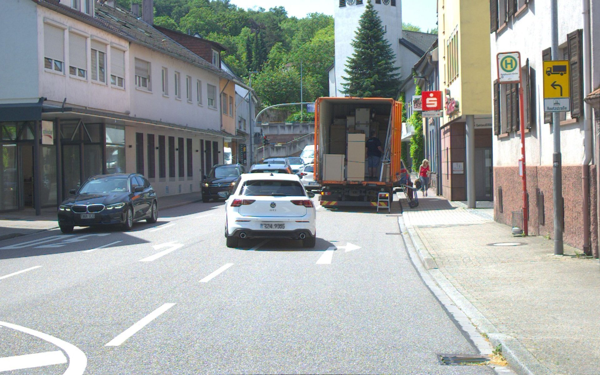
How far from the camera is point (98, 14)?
42.9m

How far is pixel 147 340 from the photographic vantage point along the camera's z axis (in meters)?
9.67

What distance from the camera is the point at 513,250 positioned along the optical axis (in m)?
18.4

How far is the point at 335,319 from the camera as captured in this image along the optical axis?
11.1 meters

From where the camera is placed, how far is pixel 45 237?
2618 centimetres

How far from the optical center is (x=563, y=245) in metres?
19.1

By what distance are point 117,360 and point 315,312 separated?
3.27m

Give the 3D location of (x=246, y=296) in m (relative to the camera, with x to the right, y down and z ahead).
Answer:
(-0.63, 1.37, 13.11)

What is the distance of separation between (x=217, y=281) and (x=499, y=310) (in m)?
4.63

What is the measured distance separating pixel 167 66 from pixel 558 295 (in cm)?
3863

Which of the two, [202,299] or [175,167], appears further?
[175,167]

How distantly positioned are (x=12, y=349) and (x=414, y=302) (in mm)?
5192

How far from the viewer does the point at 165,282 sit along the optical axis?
14.7 metres

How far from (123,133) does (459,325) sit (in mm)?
35494

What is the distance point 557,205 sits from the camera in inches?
802

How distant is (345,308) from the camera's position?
39.7 ft

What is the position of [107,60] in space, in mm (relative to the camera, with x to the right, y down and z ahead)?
(-7252, -4675, 40856)

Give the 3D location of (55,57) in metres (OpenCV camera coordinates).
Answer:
(-8.01, -4.13, 35.35)

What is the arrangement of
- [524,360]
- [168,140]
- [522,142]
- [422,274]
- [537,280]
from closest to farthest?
[524,360], [537,280], [422,274], [522,142], [168,140]

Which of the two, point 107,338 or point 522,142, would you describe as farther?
point 522,142

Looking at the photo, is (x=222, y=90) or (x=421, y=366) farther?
(x=222, y=90)

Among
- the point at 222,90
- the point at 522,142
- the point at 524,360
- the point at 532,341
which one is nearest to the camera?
the point at 524,360

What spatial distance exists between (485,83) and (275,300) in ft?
78.6
